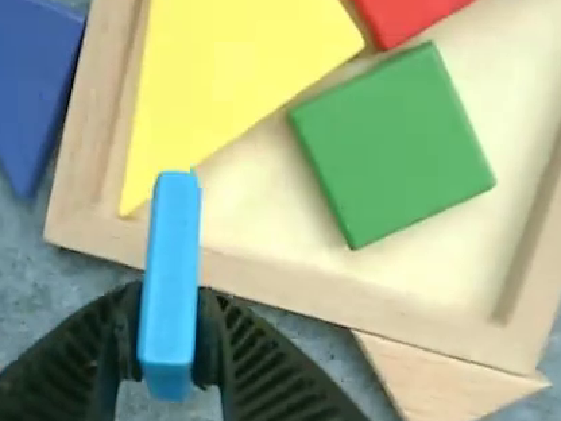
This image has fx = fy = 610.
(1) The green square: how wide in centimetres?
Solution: around 3.4 cm
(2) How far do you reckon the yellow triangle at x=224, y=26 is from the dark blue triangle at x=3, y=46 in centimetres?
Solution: around 5.1 cm
